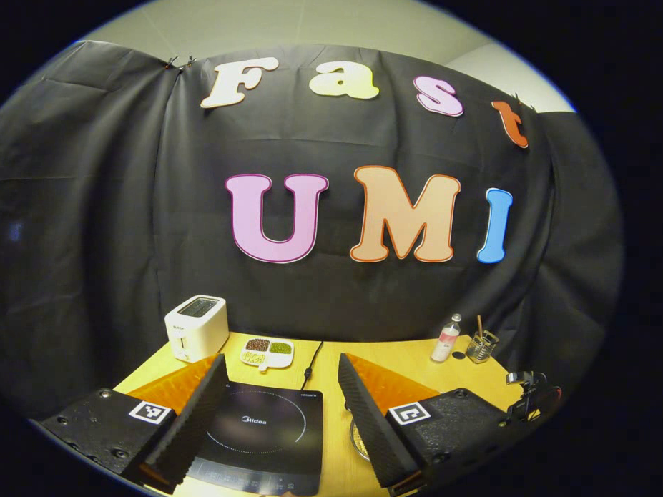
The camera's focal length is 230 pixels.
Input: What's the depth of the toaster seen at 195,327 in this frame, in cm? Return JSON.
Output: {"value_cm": 44.9}
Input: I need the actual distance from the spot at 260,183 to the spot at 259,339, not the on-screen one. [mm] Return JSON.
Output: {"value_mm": 552}
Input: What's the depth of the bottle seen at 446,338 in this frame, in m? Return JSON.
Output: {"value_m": 0.577}
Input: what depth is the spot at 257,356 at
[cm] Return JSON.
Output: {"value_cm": 56.5}
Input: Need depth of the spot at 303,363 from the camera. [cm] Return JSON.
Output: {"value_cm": 58.1}
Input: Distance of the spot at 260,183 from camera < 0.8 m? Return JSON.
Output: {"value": true}
